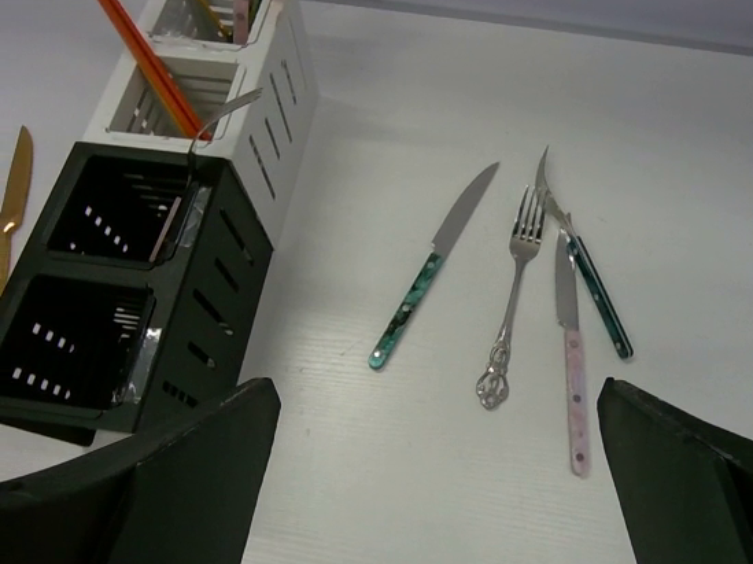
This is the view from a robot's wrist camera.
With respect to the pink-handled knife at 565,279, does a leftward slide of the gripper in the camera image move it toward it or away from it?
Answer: away from it
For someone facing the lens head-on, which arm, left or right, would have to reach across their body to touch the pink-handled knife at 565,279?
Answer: right
